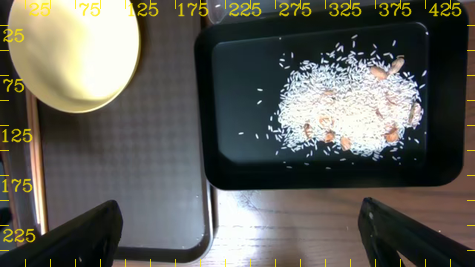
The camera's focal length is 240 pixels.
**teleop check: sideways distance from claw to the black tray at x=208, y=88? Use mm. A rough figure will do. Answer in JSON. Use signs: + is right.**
{"right_mm": -36}

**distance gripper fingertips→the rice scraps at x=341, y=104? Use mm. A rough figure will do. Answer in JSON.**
{"result_mm": 238}

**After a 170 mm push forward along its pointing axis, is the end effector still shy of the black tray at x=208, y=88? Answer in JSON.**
{"result": true}

